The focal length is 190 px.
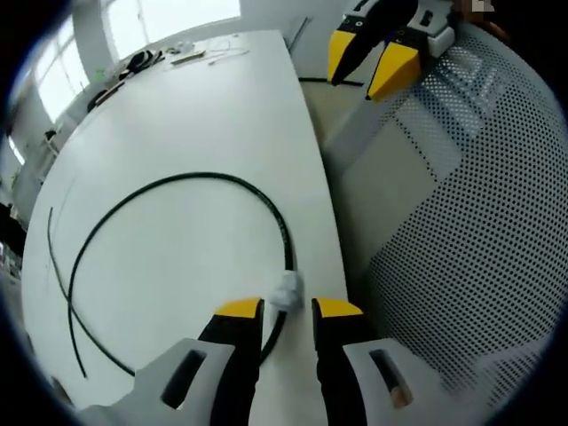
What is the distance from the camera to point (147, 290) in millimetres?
134

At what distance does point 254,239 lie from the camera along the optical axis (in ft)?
0.532

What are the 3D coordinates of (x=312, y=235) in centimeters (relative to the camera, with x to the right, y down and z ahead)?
(2.3, 1.9, 16.4)

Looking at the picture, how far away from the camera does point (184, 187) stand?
189mm

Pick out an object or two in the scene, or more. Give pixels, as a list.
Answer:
- cable (205, 174)

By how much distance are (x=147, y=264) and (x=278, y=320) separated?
0.139 m

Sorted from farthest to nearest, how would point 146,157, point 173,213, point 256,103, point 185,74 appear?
1. point 185,74
2. point 256,103
3. point 146,157
4. point 173,213

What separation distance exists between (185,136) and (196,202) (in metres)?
0.133

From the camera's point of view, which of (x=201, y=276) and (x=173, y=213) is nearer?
(x=201, y=276)

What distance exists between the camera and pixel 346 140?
0.195 m

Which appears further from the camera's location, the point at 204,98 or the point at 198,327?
the point at 204,98

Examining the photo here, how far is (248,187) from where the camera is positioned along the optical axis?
184 mm

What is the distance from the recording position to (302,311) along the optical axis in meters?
0.133

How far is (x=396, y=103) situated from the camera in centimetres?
13.5

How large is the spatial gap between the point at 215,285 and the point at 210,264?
19 mm

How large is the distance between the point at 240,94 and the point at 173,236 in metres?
0.279

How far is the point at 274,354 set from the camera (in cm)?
11.6

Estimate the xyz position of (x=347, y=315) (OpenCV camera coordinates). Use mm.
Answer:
(30, 50, 80)
